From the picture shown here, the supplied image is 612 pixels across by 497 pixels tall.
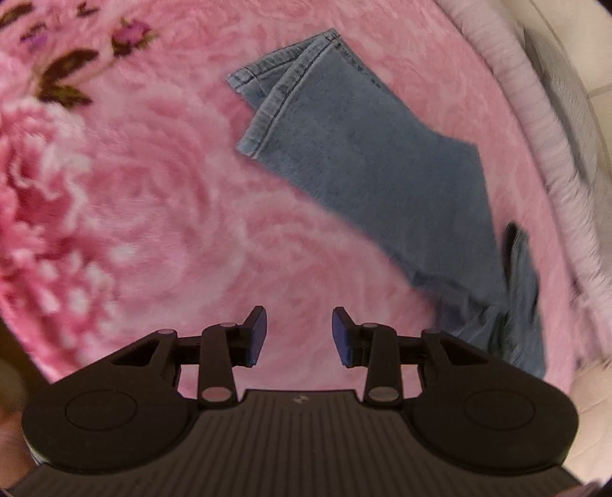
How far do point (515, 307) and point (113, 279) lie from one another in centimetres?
51.7

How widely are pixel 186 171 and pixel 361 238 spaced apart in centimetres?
14.9

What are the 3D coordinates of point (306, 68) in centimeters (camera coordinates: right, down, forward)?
(0.3, -17.2, 23.6)

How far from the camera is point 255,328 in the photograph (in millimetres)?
113

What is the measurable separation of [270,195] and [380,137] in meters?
0.143

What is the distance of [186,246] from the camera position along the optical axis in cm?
17.1

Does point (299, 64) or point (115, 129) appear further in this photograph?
point (299, 64)

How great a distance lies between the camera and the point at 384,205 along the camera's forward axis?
0.856 feet

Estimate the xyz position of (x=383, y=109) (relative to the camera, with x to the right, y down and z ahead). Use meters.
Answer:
(0.087, -0.152, 0.279)

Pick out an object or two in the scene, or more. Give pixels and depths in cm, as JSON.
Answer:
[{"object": "pink floral blanket", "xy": [153, 199], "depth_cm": 16.3}]

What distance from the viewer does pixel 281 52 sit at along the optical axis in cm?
22.6

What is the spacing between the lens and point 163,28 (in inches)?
6.83

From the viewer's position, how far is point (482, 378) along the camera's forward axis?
6.1cm

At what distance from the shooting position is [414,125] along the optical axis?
0.979ft

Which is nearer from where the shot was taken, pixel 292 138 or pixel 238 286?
pixel 238 286

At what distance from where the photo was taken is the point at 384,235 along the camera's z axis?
256 mm

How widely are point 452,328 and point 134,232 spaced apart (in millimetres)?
311

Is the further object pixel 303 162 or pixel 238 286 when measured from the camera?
pixel 303 162
